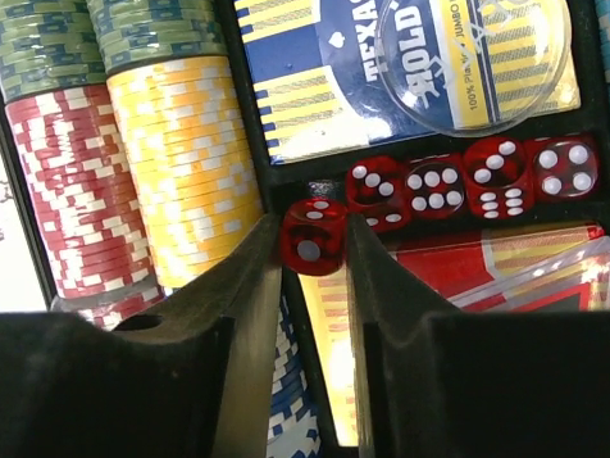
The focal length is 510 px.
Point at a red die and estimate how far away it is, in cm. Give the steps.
Position in the image: (313, 235)
Edge pixels: (308, 274), (316, 198)
Size in the image = √((316 - 308)² + (274 - 198)²) = 76 px
Actual size ≈ 2.3 cm
Distance = focal length × actual size / size in the image = 510 × 2.3 / 76 = 15.4 cm
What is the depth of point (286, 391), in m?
0.161
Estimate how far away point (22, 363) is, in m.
0.033
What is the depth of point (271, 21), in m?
0.151
